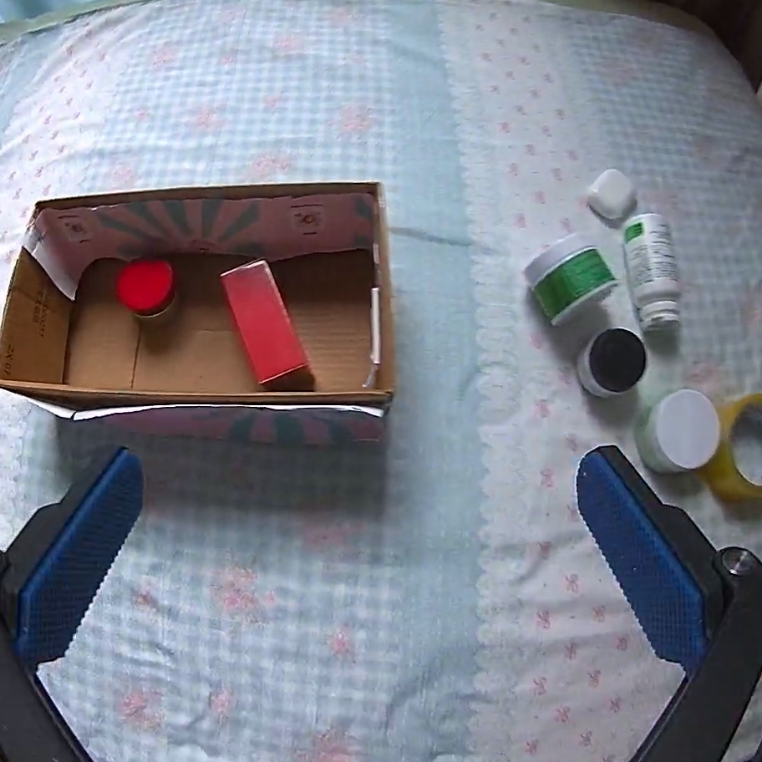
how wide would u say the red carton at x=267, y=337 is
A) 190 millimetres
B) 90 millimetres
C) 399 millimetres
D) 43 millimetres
D)
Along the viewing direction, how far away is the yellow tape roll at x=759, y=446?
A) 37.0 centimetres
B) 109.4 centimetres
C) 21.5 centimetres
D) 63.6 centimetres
A)
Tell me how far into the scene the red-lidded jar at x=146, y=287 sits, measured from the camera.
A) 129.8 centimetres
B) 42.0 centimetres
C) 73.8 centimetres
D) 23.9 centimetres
B)
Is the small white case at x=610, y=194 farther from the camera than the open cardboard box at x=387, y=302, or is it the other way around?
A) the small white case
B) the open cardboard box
A)
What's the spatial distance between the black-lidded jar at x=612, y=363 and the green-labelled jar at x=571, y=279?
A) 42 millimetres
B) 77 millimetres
B)
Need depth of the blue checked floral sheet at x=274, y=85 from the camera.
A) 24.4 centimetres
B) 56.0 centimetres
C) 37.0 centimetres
B)
